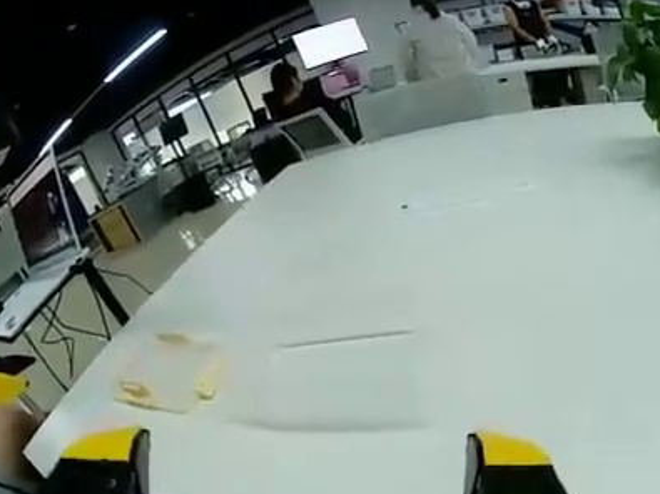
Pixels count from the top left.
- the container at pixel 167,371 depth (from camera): 1.3 feet
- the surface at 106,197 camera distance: 14.5 feet
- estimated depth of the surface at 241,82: 15.4 feet
